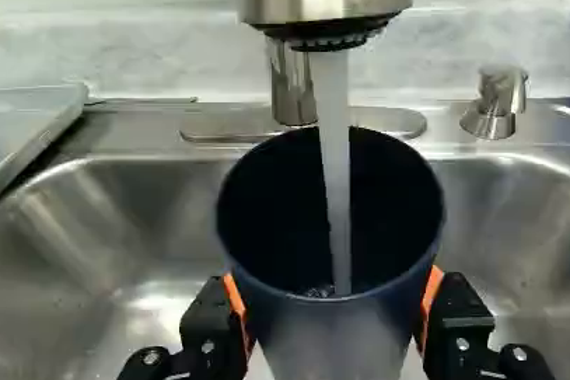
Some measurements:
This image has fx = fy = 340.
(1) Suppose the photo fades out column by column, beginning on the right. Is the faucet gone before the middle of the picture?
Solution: yes
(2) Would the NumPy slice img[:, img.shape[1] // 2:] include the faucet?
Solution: yes
